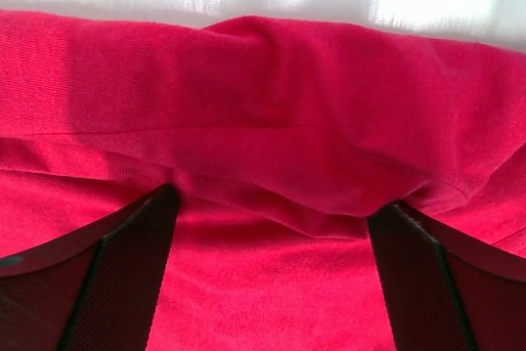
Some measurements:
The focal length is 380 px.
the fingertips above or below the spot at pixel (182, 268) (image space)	above
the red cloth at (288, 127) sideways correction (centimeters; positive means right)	0.7
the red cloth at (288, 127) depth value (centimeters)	11.9
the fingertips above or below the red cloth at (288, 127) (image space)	below
